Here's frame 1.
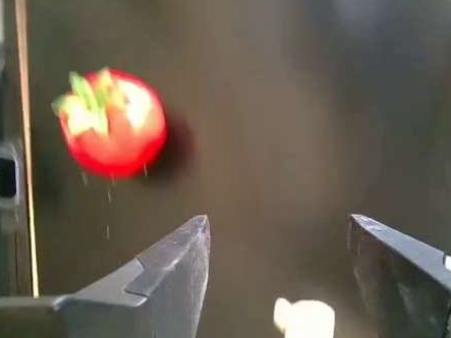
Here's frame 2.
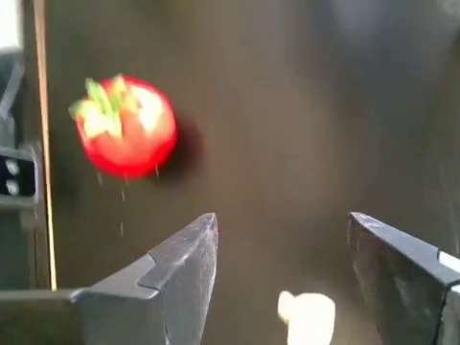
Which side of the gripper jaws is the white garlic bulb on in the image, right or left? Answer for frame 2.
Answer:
right
